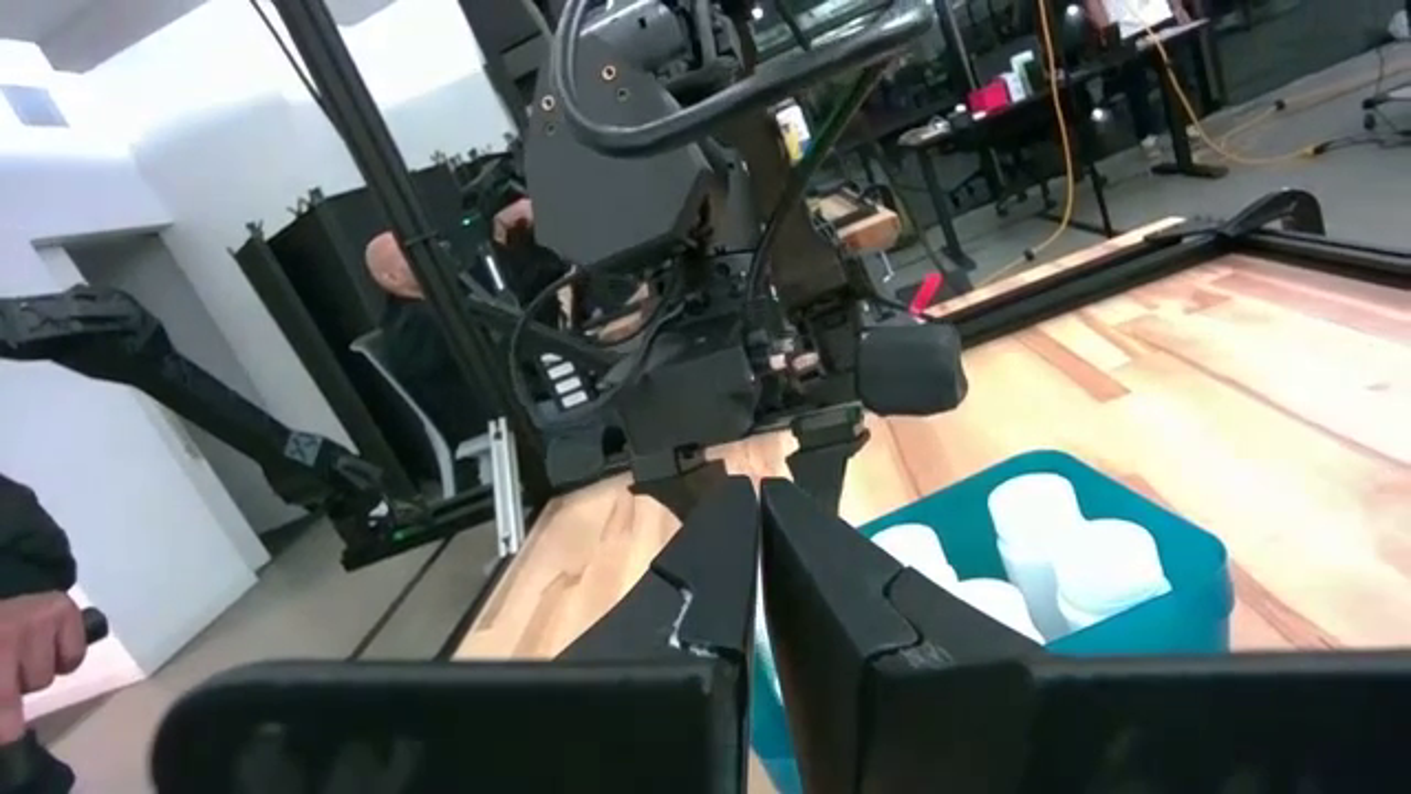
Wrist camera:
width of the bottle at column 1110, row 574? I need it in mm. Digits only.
37
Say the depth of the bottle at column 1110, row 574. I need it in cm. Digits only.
25.6
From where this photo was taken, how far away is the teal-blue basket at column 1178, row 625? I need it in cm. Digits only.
24.8
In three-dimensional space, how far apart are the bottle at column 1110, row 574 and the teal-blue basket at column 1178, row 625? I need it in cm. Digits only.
2.7
